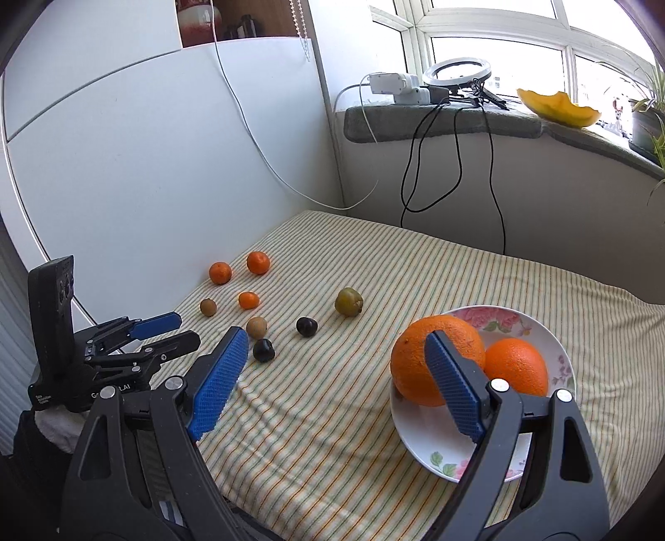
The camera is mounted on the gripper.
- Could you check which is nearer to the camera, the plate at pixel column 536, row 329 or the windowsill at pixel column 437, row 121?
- The plate.
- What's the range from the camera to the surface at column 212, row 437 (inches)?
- That's 7.5 in.
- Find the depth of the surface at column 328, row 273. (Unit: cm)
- That's 37.2 cm.
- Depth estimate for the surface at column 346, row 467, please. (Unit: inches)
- The depth is 6.4 in.
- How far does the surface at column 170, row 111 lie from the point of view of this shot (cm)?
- Roughly 27.5 cm.
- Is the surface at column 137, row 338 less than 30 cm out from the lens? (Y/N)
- Y
